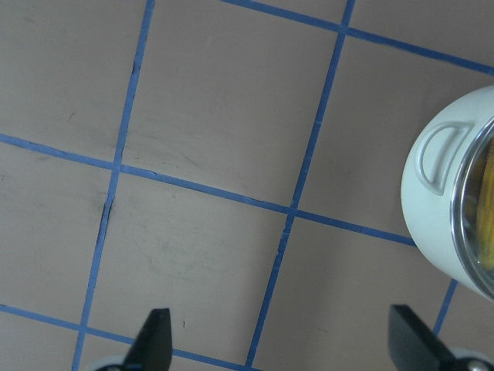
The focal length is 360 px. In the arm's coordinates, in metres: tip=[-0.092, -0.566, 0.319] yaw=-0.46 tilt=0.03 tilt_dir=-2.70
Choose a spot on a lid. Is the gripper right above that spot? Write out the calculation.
Lid: pixel (472, 202)
Spot straight below the gripper: (262, 199)
Offset right in the picture ≈ 0.244 m
Offset up in the picture ≈ 0.004 m
Picture right, in the arm's axes = (cos(yaw), sin(yaw)) = (cos(-0.46), sin(-0.46)) = (0.896, -0.444)
Picture up, in the arm's axes = (-sin(yaw), cos(yaw)) = (0.444, 0.896)
Move = offset right × picture right + offset up × picture up = 0.244 × (0.896, -0.444) + 0.004 × (0.444, 0.896) = (0.220, -0.105) m
Target = tip + move = (-0.092, -0.566) + (0.220, -0.105) = (0.128, -0.671) m
Distance to move = √(0.220² + (-0.105)²) = 0.244 m
Lined up (within 0.02 m)? 0.244 ≥ 0.02, so no
